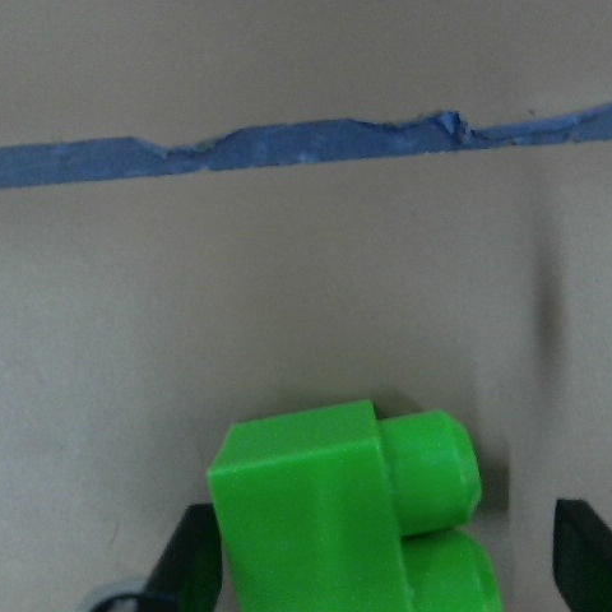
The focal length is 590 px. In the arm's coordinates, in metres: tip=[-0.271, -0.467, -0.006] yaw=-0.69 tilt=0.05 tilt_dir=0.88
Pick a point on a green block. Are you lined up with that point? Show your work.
Green block: at (319, 491)
Where the gripper would land: (384, 519)
Offset right in the image ~ -0.016 m
Offset up in the image ~ 0.021 m
Image right, in the arm's axes = (cos(yaw), sin(yaw)) = (cos(-0.69), sin(-0.69)) = (0.771, -0.637)
Image up, in the arm's axes = (-sin(yaw), cos(yaw)) = (0.637, 0.771)
Move = offset right * image right + offset up * image up = -0.016 * (0.771, -0.637) + 0.021 * (0.637, 0.771) = (0.001, 0.026) m
Goal = tip + move = (-0.271, -0.467) + (0.001, 0.026) = (-0.270, -0.441) m
Length of the move = sqrt(0.001**2 + 0.026**2) = 0.026 m
Lined up (within 0.02 m)? 0.026 >= 0.02, so no
